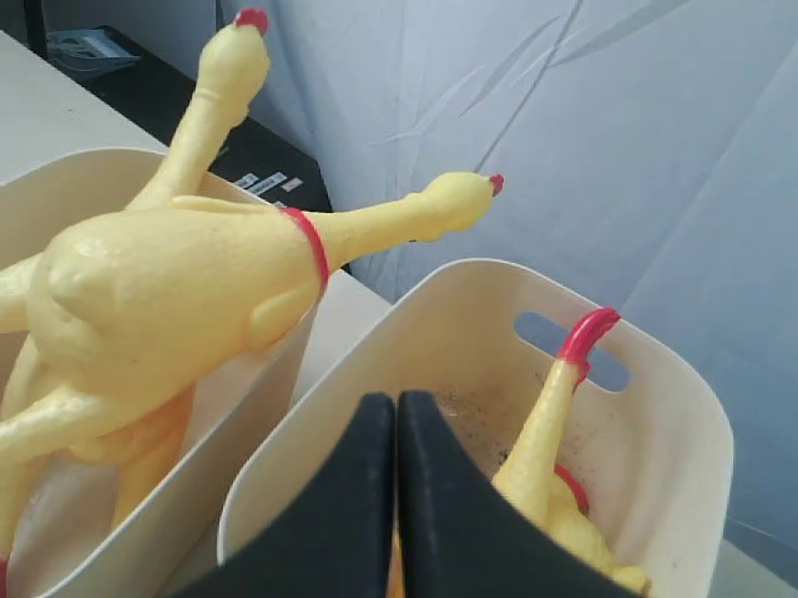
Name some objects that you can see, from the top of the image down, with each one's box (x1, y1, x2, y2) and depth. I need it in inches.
- yellow rubber chicken: [0, 9, 502, 574], 9.1 in
- beige plastic bin: [0, 148, 314, 598], 13.2 in
- beige plastic bin: [217, 259, 733, 598], 13.5 in
- yellow rubber chicken: [493, 308, 651, 596], 10.8 in

